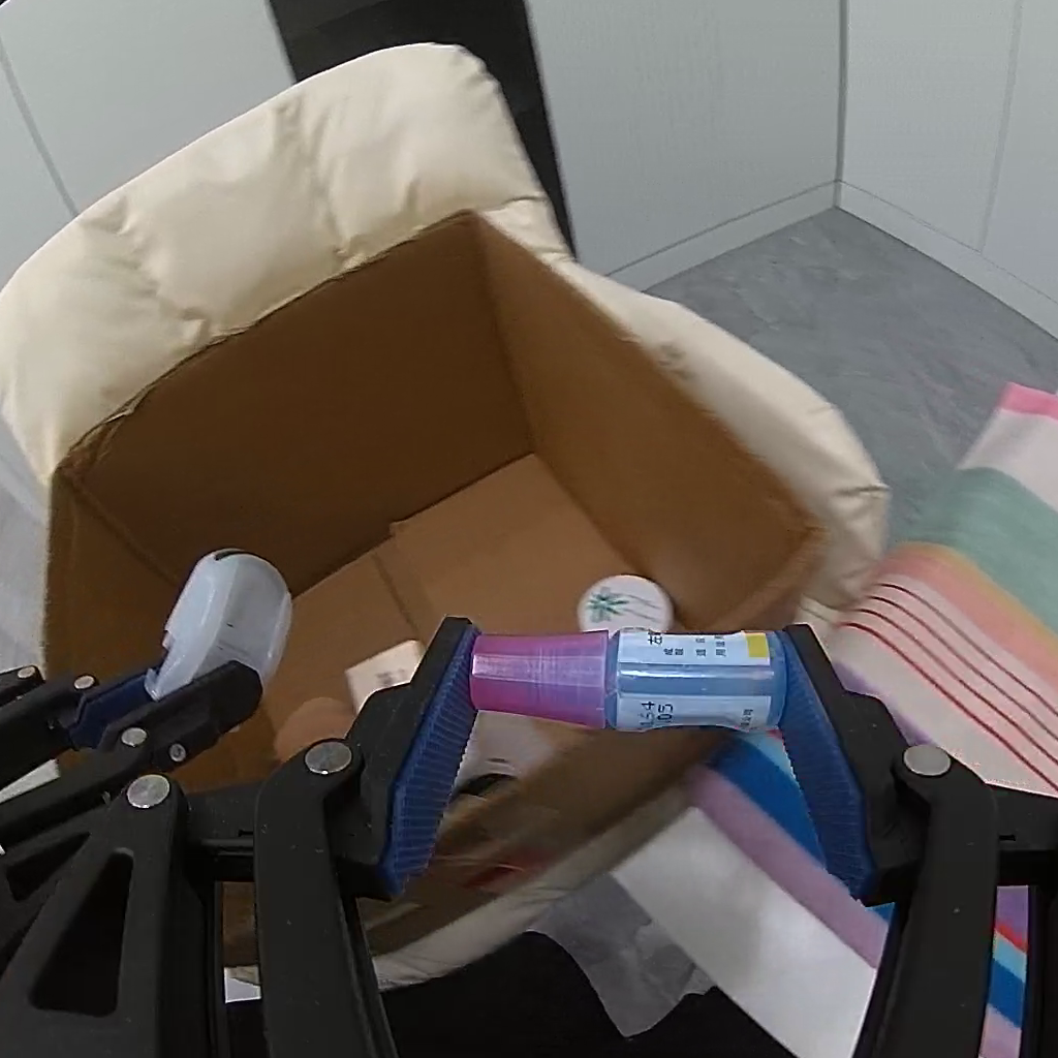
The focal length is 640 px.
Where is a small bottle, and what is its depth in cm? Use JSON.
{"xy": [630, 680], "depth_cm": 10.0}
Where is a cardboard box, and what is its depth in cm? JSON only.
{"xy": [441, 433], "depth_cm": 43.0}
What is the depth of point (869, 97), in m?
1.177
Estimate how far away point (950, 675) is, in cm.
31.3
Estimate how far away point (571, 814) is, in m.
0.237
